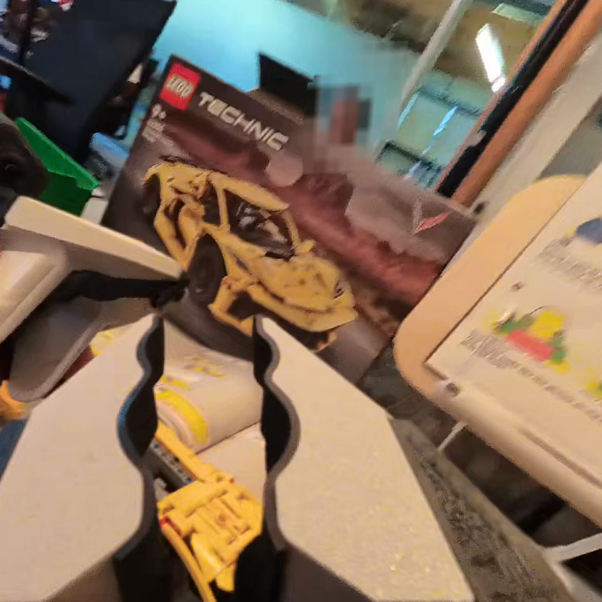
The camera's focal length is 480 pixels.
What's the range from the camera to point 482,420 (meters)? ~0.431 meters
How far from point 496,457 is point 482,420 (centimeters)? ~290.7 centimeters
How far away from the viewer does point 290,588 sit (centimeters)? ~6.7 centimeters
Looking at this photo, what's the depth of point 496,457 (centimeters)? ~302.5 centimeters
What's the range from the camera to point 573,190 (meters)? ~0.504 meters
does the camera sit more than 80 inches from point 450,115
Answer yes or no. yes
